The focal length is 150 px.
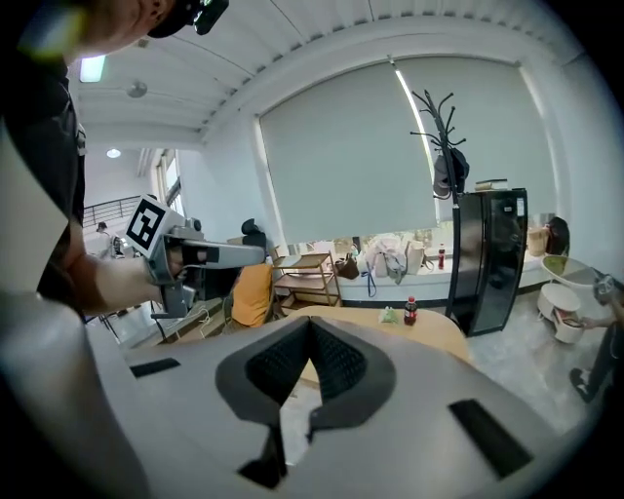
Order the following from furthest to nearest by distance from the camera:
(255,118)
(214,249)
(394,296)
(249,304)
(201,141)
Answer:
(201,141)
(255,118)
(394,296)
(249,304)
(214,249)

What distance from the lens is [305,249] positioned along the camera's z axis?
83.96 inches

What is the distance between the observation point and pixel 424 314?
2.146 feet

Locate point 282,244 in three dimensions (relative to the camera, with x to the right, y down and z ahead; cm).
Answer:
(-40.2, -2.6, 190.8)

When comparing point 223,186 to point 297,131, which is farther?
point 223,186

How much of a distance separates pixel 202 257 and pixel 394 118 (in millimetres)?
1764

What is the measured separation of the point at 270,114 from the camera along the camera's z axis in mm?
1497

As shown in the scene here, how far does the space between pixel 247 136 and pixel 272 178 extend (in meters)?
0.641

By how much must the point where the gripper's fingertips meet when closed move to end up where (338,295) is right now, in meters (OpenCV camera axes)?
(0.283, 0.473, 1.387)

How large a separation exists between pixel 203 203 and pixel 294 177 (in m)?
1.887

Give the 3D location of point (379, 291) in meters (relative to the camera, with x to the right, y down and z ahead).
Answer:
(0.674, 0.461, 1.366)

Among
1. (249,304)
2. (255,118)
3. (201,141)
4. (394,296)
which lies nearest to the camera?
(249,304)

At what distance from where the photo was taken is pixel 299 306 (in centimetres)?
170.8

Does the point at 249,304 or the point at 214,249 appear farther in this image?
the point at 249,304

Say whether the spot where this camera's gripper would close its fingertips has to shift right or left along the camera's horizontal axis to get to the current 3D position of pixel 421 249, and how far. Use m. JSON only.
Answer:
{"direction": "right", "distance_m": 0.954}

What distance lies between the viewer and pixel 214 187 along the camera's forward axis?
6.558ft

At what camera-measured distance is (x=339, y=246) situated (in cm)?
177.4

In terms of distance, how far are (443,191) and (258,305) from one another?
1554 millimetres

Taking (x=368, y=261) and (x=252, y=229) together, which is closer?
(x=368, y=261)

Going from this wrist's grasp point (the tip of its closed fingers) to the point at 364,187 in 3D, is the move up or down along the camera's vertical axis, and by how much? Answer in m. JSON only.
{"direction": "up", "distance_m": 0.639}

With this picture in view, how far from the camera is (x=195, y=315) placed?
4.940 ft

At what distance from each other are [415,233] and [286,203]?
1.532m

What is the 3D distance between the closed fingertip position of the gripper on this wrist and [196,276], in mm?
177

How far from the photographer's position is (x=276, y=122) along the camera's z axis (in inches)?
59.13

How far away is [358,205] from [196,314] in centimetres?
237.7

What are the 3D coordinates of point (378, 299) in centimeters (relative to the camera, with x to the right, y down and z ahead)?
(67.9, 55.2, 138.6)

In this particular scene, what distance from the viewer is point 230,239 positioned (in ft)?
6.999
